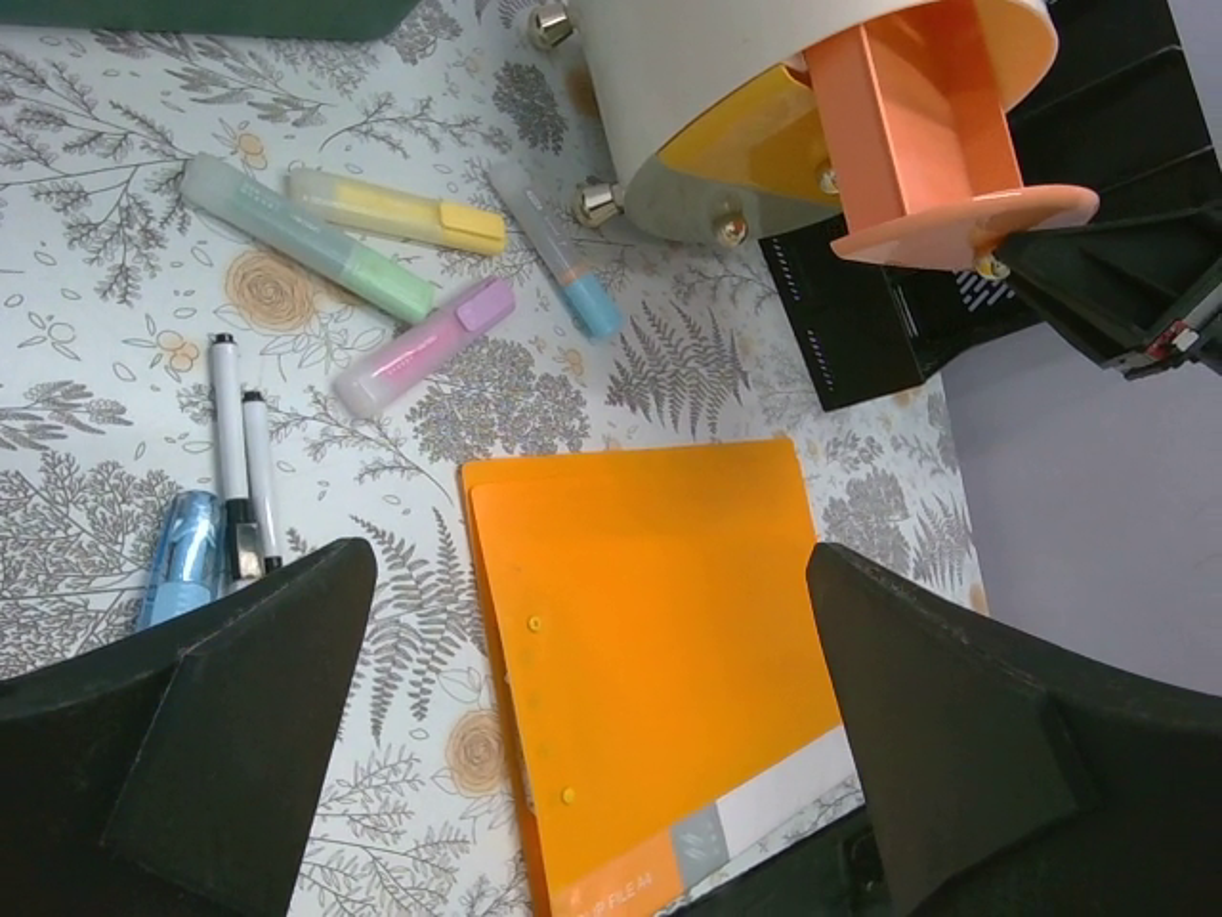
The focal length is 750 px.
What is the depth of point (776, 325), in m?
0.618
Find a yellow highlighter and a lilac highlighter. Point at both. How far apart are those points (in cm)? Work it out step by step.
Yellow highlighter: at (346, 201), depth: about 36.1 cm
Lilac highlighter: at (367, 386), depth: about 34.6 cm
Difference across the image: about 9.3 cm
Depth difference = 36.1 - 34.6 = 1.5 cm
Total distance = sqrt(difference across the image^2 + depth difference^2) = sqrt(9.3^2 + 1.5^2) = 9.4 cm
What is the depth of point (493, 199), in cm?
44.1
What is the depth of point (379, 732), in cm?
33.0
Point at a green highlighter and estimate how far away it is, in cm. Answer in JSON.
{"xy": [218, 190], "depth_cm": 32.0}
